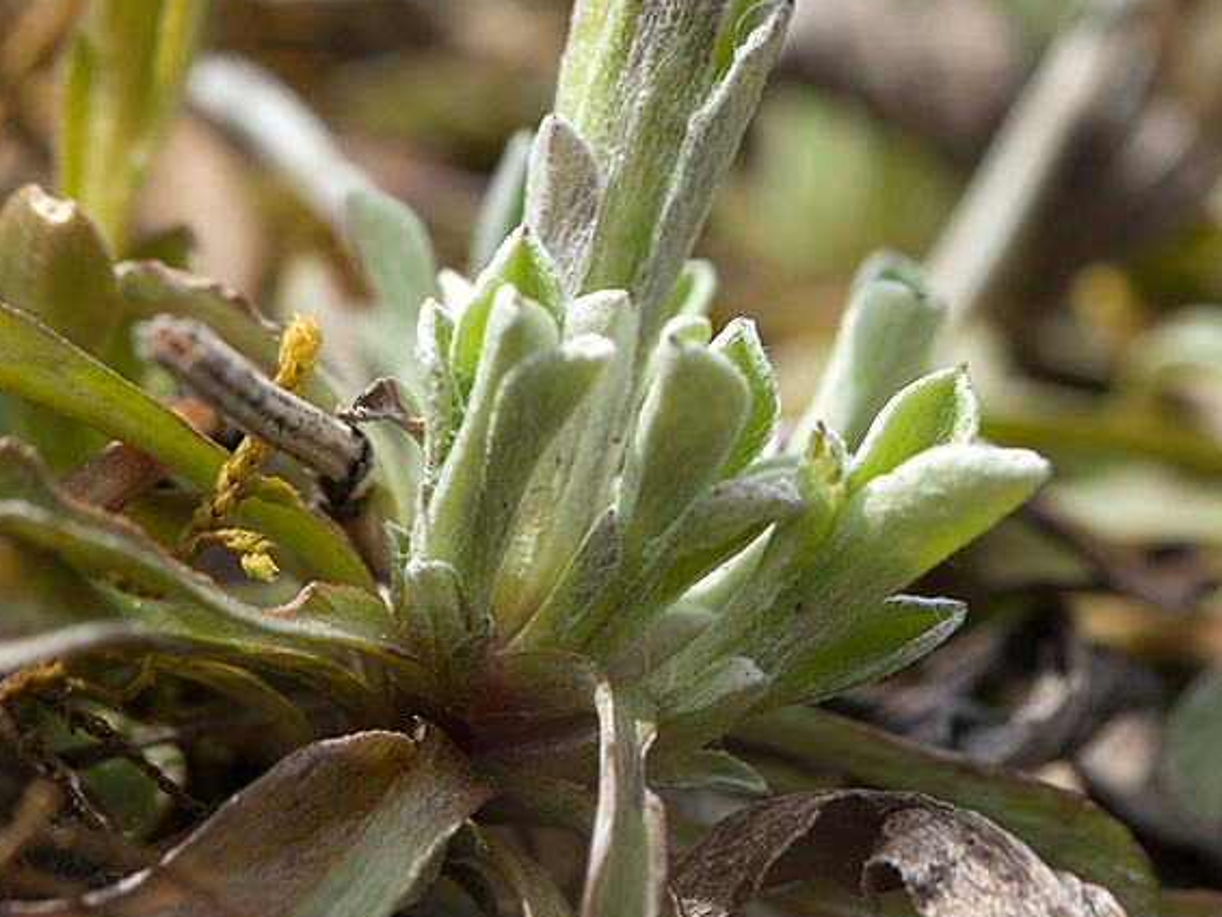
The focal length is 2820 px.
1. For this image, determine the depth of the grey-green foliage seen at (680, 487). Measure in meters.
~0.096 m
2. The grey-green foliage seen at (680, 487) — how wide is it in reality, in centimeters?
~2.0 cm
